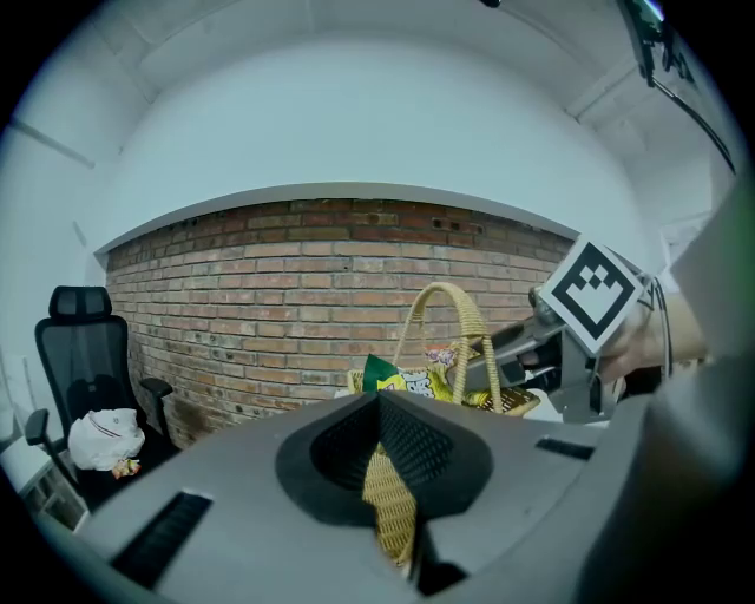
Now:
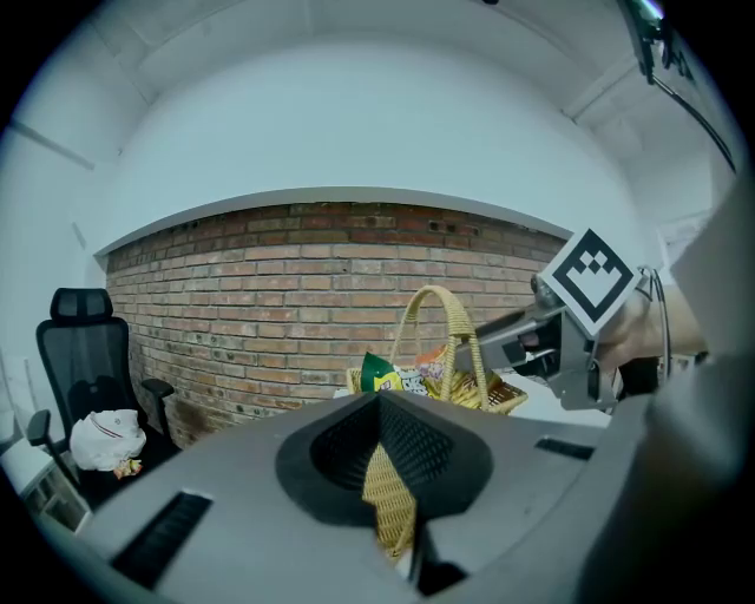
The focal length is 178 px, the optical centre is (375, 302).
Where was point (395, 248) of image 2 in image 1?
[398, 246]
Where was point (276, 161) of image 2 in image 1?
[277, 156]
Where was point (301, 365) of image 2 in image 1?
[301, 365]
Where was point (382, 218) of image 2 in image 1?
[385, 215]
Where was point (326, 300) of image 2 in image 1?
[326, 298]
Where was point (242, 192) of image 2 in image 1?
[242, 189]
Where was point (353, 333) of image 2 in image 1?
[354, 332]
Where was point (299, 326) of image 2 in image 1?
[298, 325]
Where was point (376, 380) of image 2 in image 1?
[380, 383]
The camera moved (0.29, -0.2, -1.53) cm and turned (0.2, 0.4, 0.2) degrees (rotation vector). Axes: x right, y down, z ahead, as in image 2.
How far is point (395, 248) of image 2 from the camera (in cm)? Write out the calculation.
Match in image 1: (398, 246)
Lens distortion: small
Corrected for the turn = (398, 246) rotated by (-0.2, -0.4, -0.2) degrees = (397, 247)
Disparity in x = 397 − 395 = 2 px, too small to triangulate
Depth ≈ 64.6 cm
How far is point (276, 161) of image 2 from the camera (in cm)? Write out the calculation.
Match in image 1: (277, 156)
Lens distortion: too large to triangulate
Depth ≈ 47.0 cm
